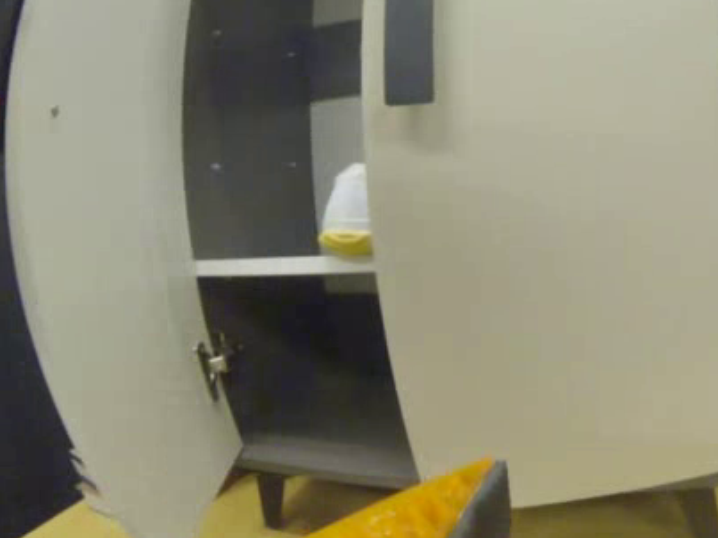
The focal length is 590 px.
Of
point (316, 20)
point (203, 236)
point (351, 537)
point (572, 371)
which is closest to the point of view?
point (351, 537)

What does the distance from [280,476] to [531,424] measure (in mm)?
314

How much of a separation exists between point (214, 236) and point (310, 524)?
1.165ft

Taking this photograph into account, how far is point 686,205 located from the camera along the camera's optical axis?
0.33 m

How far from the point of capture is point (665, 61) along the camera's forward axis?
1.040ft

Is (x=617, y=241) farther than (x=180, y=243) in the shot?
No

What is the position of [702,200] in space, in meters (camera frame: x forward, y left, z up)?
(0.328, -0.227, 0.053)

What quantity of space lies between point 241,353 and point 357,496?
0.22 metres

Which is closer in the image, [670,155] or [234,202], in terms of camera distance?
[670,155]

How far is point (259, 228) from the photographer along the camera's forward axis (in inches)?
26.72

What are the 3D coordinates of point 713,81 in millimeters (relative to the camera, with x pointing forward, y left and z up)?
(310, -228, 149)

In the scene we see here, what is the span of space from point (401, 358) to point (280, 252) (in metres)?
0.35

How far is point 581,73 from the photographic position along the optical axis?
33.4 cm

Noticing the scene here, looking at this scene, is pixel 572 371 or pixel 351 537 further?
pixel 572 371

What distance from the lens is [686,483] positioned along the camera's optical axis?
366 mm

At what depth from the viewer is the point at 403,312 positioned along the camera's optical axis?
39.9 cm

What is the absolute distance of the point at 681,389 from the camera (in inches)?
13.90

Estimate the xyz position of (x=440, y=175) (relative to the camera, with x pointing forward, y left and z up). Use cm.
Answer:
(37.2, -5.3, 6.9)

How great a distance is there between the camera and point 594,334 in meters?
0.36

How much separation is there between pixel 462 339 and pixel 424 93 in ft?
0.61

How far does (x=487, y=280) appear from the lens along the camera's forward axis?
0.38m

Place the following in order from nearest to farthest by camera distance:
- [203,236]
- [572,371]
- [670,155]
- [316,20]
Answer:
[670,155], [572,371], [203,236], [316,20]

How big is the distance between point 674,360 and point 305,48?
0.65 meters
